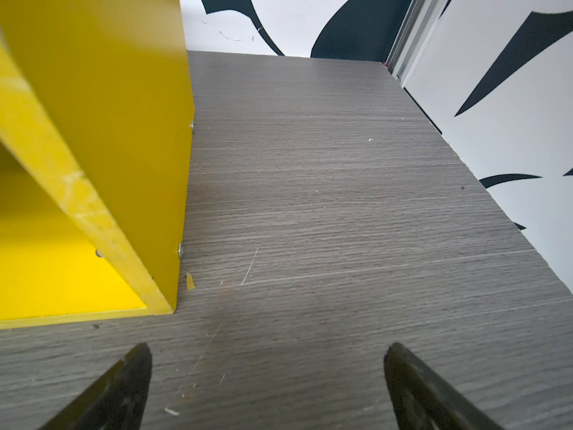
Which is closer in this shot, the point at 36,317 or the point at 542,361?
the point at 36,317

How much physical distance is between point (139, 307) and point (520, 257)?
0.944ft

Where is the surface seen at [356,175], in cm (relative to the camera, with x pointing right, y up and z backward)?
(6.7, 3.6, -23.9)

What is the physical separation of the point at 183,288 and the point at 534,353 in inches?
8.92

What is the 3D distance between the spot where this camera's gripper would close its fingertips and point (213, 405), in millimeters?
54

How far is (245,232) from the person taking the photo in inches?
6.97

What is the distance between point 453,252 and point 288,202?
0.138 metres

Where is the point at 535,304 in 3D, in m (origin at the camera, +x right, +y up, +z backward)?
(0.181, -0.061, -0.187)

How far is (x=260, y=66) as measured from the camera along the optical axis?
342 mm

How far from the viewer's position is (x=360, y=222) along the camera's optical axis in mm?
204

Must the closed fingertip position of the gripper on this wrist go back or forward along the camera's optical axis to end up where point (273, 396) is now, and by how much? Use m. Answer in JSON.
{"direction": "forward", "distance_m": 0.031}

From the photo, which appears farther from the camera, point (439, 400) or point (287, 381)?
point (287, 381)

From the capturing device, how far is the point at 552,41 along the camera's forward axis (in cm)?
25.5

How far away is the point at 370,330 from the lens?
15.3cm

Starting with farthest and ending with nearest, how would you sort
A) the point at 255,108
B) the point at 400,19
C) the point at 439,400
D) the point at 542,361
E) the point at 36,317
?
the point at 400,19 > the point at 255,108 > the point at 542,361 > the point at 36,317 > the point at 439,400

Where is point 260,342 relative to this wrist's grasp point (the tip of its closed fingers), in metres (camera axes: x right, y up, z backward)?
(-0.008, -0.018, -0.044)

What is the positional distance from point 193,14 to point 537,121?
44.0 cm

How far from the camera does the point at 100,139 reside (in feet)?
0.206

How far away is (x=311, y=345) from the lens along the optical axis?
0.465 ft

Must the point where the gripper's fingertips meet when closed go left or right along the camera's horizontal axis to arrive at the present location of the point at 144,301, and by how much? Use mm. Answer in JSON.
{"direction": "left", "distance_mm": 65}

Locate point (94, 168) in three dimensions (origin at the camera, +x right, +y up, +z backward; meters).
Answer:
(-0.050, 0.011, -0.060)

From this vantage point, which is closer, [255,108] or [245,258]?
[245,258]

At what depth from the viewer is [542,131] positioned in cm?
26.7

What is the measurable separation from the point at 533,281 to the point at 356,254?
0.141m

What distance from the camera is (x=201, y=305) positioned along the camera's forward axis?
0.468 feet

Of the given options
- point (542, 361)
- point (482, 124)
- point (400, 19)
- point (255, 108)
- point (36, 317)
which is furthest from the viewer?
point (400, 19)

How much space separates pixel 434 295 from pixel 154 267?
0.593 ft
